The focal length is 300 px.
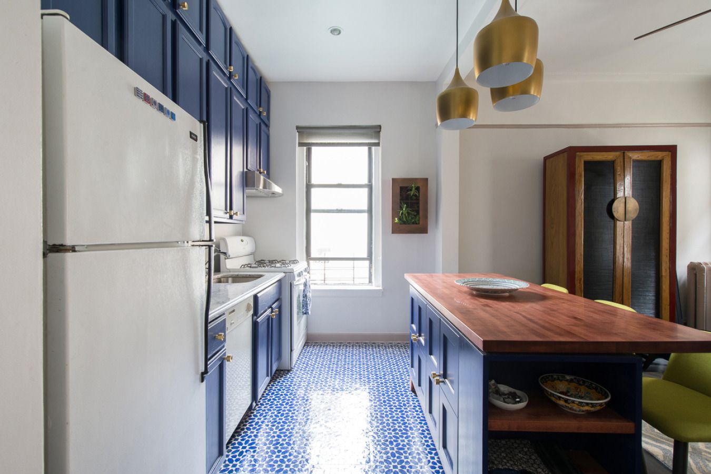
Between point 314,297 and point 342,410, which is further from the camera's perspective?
point 314,297

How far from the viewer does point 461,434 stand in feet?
3.98

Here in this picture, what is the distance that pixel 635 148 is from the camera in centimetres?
286

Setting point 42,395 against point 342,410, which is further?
point 342,410

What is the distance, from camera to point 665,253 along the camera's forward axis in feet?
9.32

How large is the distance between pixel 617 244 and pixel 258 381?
3372 millimetres

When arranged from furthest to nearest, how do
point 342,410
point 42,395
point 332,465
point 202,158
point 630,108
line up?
point 630,108 → point 342,410 → point 332,465 → point 202,158 → point 42,395

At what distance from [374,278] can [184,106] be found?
262cm

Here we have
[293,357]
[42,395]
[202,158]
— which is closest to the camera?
[42,395]

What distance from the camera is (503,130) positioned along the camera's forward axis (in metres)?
3.38

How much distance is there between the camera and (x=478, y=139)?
134 inches

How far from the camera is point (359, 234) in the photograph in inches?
147

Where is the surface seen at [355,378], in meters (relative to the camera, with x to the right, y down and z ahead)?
(0.00, 1.22, 2.60)

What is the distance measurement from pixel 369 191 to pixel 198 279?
273cm

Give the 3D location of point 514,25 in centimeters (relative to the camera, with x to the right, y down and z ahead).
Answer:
(63, -83, 119)

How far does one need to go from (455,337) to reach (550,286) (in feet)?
4.20

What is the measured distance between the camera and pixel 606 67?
10.2ft

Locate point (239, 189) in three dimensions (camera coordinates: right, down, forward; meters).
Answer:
(-0.96, -0.39, 2.50)

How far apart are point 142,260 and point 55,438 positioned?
41 cm

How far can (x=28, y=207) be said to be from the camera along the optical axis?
56cm

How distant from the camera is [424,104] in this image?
134 inches

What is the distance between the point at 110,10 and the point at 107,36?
0.35 feet

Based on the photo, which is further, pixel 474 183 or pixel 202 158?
pixel 474 183
